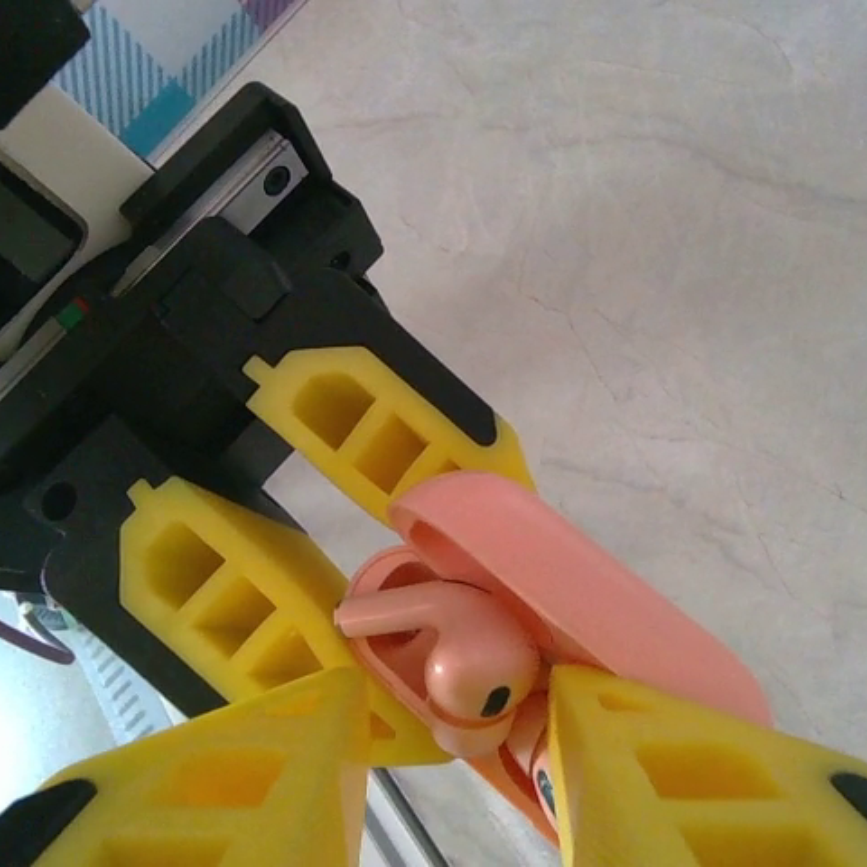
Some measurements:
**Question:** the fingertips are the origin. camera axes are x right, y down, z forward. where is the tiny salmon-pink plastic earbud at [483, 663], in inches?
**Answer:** (0.1, -0.2, 0.0)

